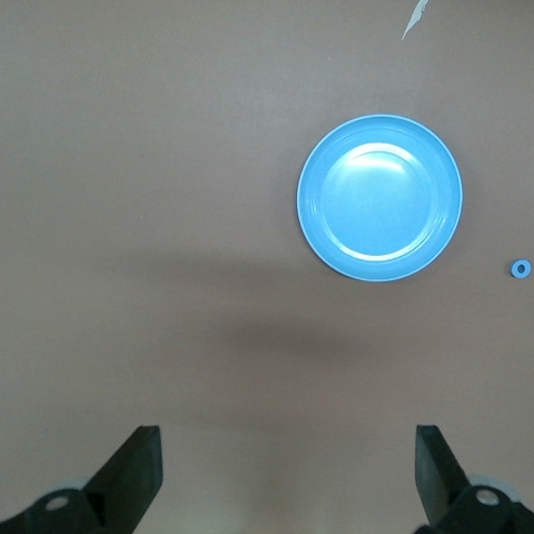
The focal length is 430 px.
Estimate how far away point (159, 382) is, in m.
0.572
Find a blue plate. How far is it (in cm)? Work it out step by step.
Pixel: (378, 197)
Endpoints: (297, 198), (462, 198)
Span in the image = 462 - 297 = 165 px
True span ~ 19.8 cm
Depth = focal length * true span / span in the image = 430 * 19.8 / 165 = 51.6 cm
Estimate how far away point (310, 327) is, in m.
0.565
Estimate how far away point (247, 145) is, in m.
0.515
